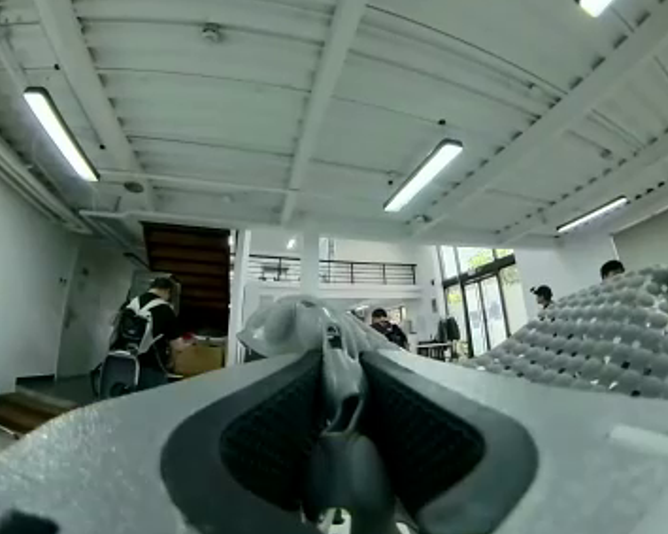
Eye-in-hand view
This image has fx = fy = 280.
> Find the distance between the surface at (159, 93) and the surface at (440, 159). [metres] A rough figure will do. Digits only.
2.2
> Camera distance of the surface at (440, 159)? [metres] A rough figure will do. Digits only.
2.0
> How far is it from the surface at (451, 210) over to the surface at (167, 102)? [metres] A rough figure will do. Digits only.
3.0
> Which sits in front relative to the camera, the surface at (312, 210) or the surface at (167, 102)?
surface at (167, 102)
